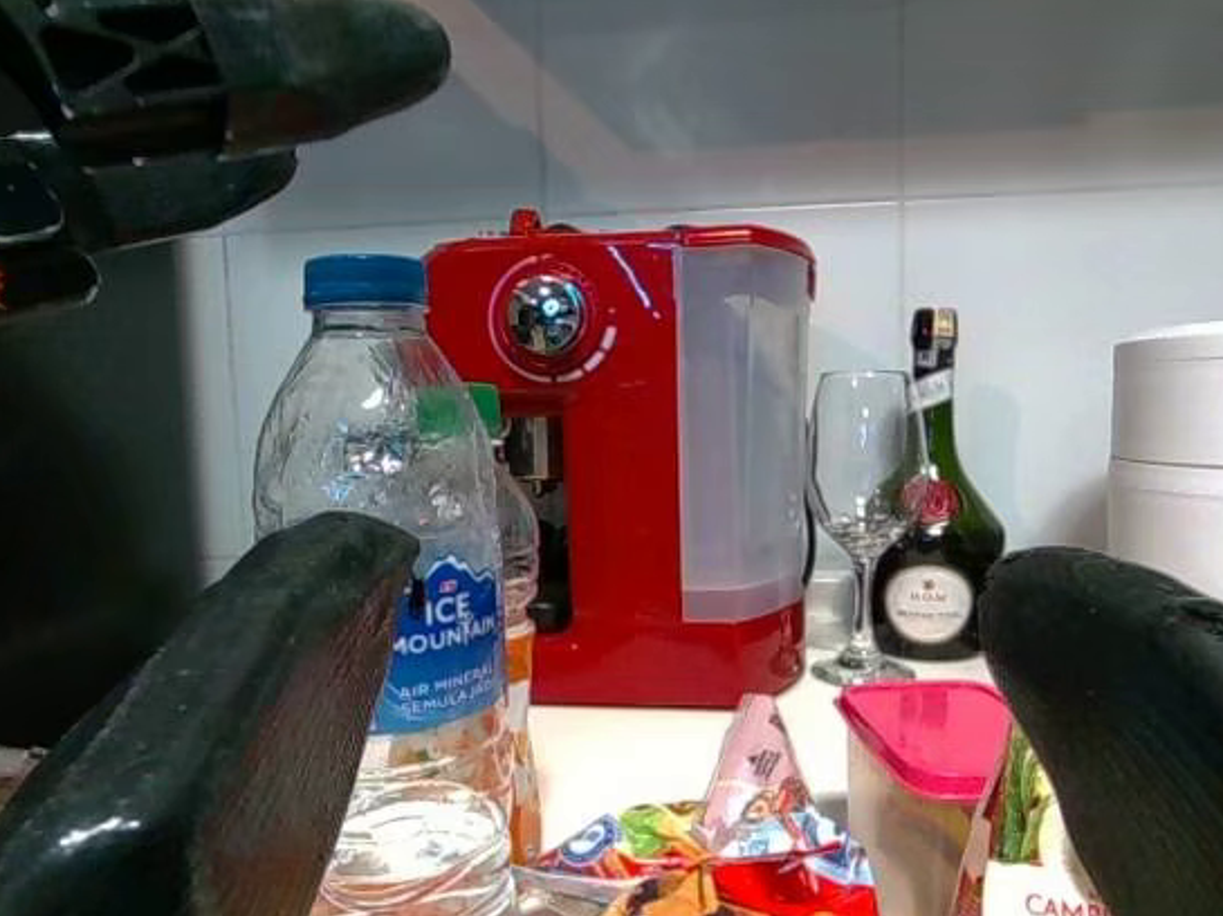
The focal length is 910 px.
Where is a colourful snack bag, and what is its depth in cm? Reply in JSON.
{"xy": [701, 914], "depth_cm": 24.1}
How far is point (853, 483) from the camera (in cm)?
60.4
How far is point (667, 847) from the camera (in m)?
0.289
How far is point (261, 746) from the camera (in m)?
0.063
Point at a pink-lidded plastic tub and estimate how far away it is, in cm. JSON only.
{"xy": [927, 795], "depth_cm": 26.5}
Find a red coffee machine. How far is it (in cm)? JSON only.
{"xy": [629, 468], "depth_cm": 52.7}
